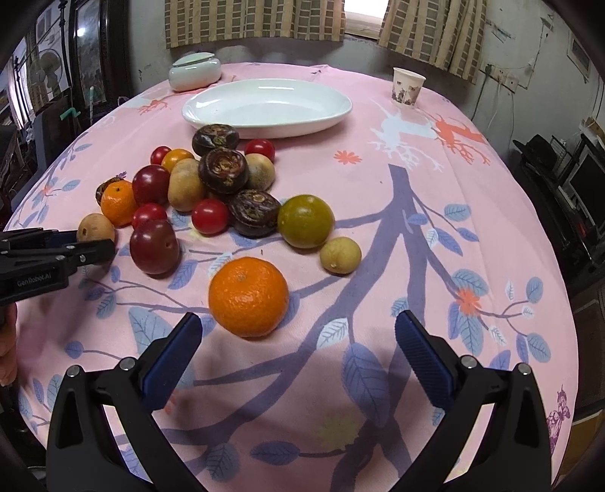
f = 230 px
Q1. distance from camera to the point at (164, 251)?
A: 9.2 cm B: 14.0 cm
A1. B

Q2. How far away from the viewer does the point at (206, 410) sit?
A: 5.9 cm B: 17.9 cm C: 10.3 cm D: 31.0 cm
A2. C

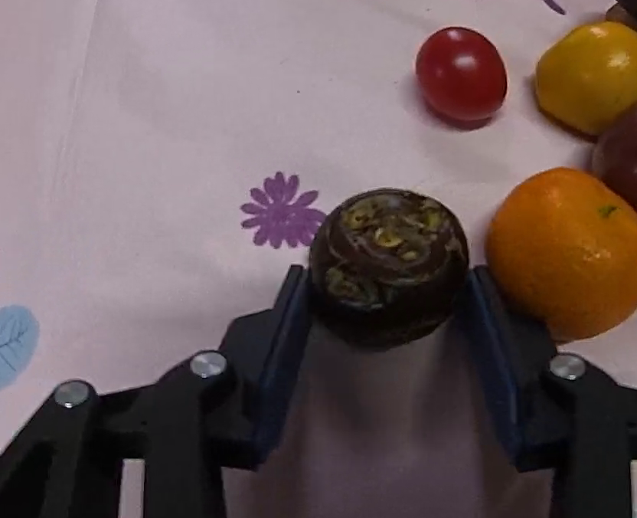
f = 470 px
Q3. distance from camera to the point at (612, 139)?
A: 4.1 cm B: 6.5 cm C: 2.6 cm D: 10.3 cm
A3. D

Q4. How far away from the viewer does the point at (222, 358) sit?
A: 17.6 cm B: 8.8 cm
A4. B

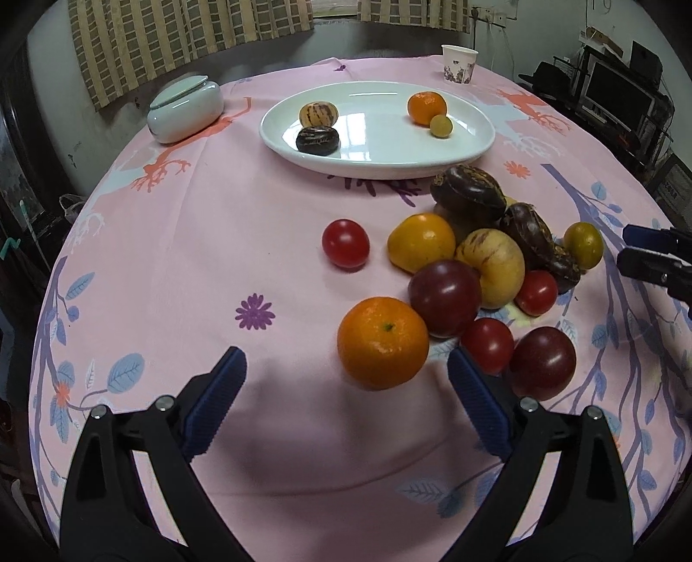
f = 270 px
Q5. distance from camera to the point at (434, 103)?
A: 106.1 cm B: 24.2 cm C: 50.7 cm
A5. B

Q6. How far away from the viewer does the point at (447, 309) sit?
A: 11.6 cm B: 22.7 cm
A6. A

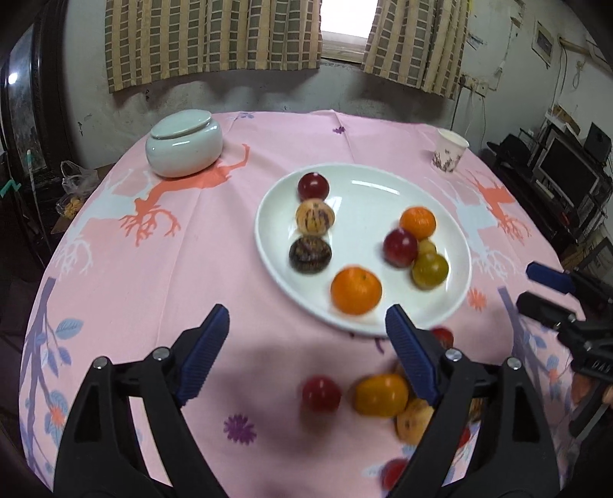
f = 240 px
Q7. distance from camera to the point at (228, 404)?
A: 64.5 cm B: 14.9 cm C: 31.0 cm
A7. B

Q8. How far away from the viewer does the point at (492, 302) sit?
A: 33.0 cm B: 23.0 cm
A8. B

